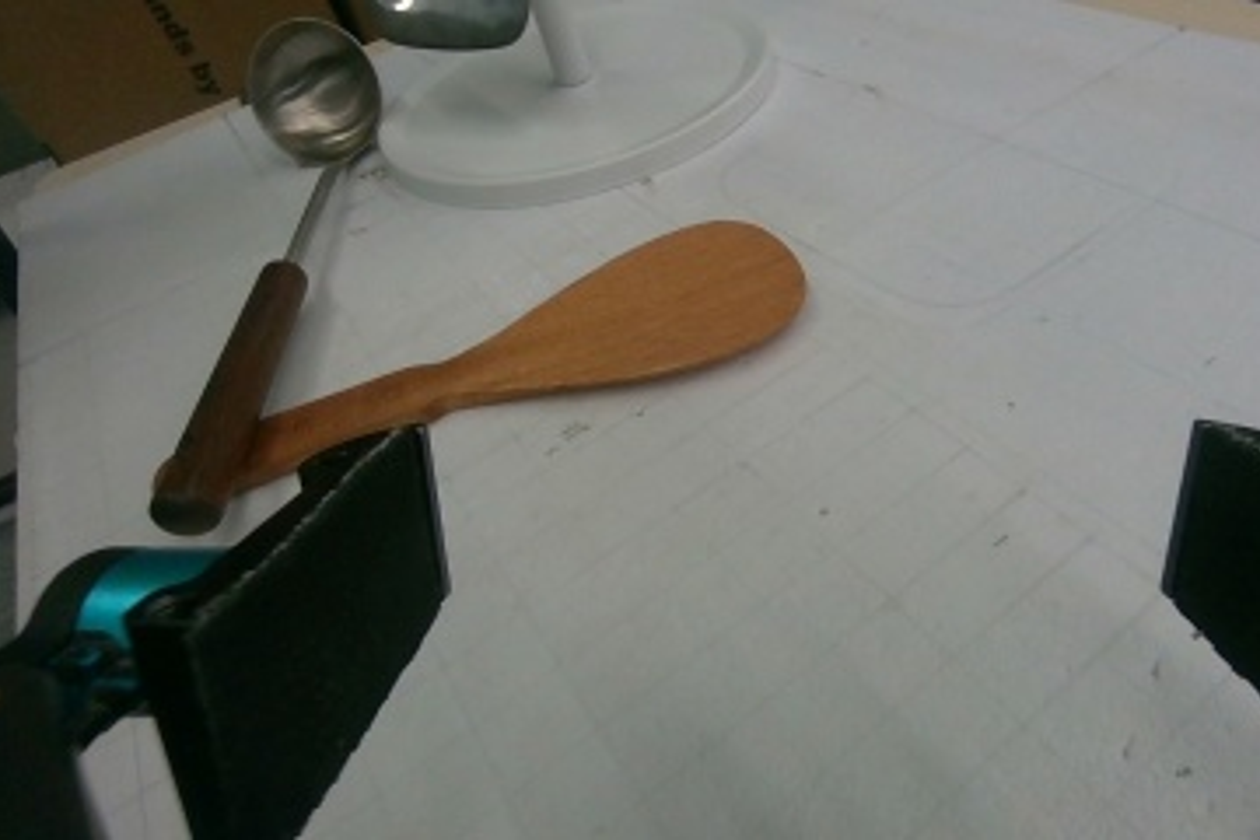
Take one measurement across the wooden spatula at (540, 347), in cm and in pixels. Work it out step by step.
Real span ≈ 18.8 cm
Opposite edges: (254, 443), (795, 263)
Span in pixels = √((795 − 254)² + (443 − 263)²) = 570 px
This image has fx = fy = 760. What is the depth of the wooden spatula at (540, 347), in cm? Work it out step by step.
Depth = focal length × real span / span in pixels = 760 × 18.8 / 570 = 25.1 cm
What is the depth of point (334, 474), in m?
0.075
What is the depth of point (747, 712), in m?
0.168
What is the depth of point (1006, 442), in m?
0.207
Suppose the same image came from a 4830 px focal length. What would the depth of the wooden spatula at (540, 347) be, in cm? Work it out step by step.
Depth = focal length × real span / span in pixels = 4830 × 18.8 / 570 = 159.3 cm
